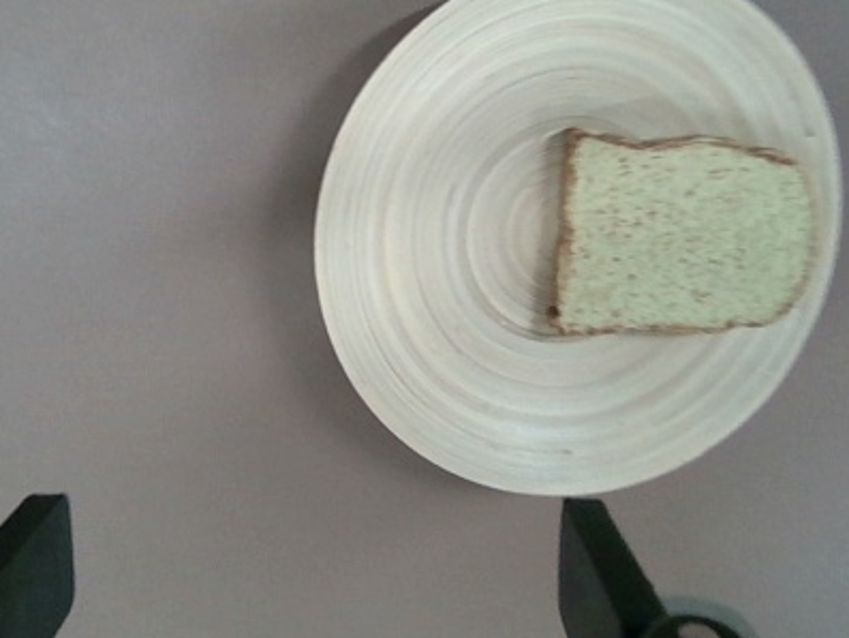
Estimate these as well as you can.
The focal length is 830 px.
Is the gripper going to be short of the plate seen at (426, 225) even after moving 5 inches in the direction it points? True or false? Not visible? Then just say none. true
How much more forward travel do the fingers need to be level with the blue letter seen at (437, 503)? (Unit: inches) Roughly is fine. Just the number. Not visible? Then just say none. none
